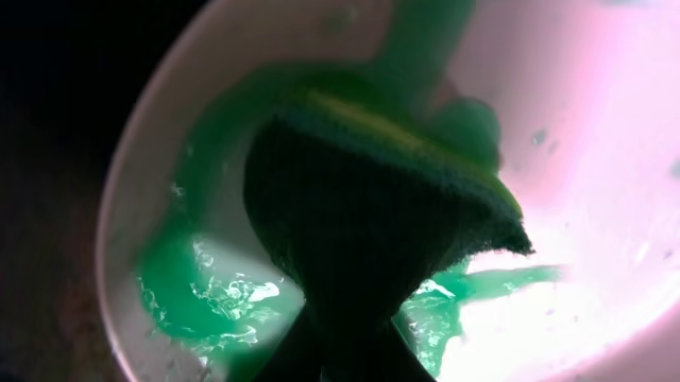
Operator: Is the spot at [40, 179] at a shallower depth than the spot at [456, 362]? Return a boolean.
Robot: True
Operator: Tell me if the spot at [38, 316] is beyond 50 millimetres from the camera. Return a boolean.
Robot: True
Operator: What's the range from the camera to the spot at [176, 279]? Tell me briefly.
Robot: The distance from the camera to the spot at [176, 279] is 91 millimetres.
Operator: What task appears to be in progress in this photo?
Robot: A dish smeared with a green substance appears to be being wiped clean.
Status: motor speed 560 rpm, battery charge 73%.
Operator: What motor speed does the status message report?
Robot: The reported motor speed is 560 rpm.
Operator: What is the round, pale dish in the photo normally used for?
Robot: It is normally used for serving or holding food.
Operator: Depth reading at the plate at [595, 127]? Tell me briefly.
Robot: Measured from the camera, the plate at [595, 127] is 89 millimetres away.
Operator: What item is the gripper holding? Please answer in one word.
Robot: Sponge
